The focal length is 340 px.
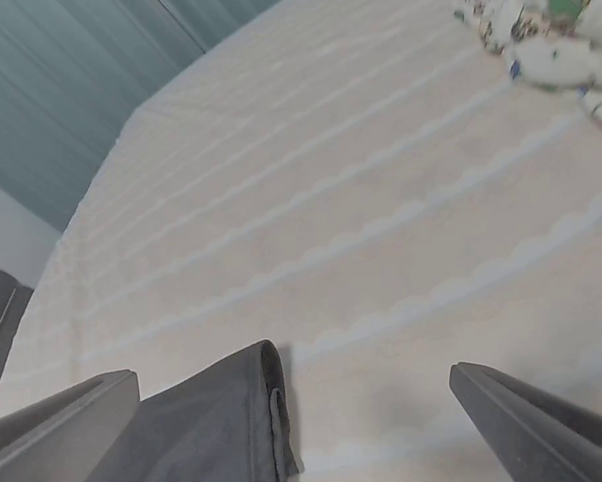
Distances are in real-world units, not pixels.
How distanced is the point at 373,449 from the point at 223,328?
16.5cm

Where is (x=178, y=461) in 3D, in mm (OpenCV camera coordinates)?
(-85, 159, 215)

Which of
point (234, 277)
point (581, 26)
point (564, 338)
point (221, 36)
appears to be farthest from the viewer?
point (221, 36)

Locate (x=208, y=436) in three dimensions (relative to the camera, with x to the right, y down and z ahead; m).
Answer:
(-0.062, 0.135, 0.216)

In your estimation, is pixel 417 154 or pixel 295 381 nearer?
pixel 295 381

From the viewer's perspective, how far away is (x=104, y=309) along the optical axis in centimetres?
43.1

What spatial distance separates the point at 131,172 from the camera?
2.379ft

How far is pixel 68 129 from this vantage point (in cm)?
160.7

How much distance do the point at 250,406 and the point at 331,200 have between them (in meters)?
0.19

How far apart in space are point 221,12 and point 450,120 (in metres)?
1.42

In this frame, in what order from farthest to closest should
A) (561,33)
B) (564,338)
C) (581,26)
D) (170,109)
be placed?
(170,109), (561,33), (581,26), (564,338)

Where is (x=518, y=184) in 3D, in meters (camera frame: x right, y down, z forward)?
(0.153, -0.037, 0.216)

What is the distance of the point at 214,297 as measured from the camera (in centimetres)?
32.4

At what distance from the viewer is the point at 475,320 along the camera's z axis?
7.44 inches

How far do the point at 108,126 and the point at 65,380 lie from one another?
5.441ft

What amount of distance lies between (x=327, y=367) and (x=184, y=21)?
5.194 ft

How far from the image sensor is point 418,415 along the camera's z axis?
0.18 m

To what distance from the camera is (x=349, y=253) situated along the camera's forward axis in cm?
26.9

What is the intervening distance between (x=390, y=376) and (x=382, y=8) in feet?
1.85

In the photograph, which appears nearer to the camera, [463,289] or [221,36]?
[463,289]

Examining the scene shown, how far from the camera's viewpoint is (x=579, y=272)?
166 millimetres

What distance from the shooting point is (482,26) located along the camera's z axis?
1.001ft

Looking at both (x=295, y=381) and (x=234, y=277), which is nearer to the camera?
(x=295, y=381)
